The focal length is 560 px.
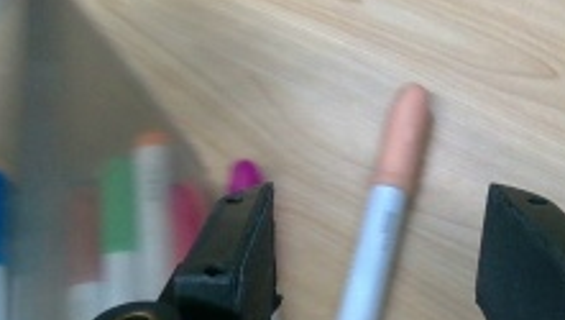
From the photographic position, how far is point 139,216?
23.7 centimetres

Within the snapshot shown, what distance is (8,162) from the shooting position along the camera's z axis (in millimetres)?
302

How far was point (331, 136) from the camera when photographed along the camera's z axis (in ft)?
0.802

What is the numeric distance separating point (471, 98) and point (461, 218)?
0.053 meters

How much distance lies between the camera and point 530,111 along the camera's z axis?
0.219 m

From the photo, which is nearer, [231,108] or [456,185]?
[456,185]

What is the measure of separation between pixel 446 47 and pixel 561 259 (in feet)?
0.612

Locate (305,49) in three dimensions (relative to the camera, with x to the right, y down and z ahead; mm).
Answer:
(11, -52, 269)

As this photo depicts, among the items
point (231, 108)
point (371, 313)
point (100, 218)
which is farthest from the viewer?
point (231, 108)

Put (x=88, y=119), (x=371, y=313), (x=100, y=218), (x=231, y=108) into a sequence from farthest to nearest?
(x=88, y=119) → (x=231, y=108) → (x=100, y=218) → (x=371, y=313)

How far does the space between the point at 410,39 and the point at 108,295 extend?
170 mm

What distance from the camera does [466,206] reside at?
212 mm

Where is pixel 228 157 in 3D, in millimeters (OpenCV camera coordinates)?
(-24, -1, 258)

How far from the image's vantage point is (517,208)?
8.7 cm

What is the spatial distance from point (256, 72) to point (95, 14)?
114 millimetres

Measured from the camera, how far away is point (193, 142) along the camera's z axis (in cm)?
26.8

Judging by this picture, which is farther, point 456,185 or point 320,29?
point 320,29

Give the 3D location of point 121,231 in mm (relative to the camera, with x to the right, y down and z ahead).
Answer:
(-67, 30, 237)

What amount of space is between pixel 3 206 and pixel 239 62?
0.124 m

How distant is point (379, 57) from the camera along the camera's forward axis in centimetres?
25.3

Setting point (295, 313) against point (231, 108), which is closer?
point (295, 313)

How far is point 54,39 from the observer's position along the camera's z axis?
137mm

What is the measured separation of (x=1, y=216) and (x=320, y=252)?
0.139m
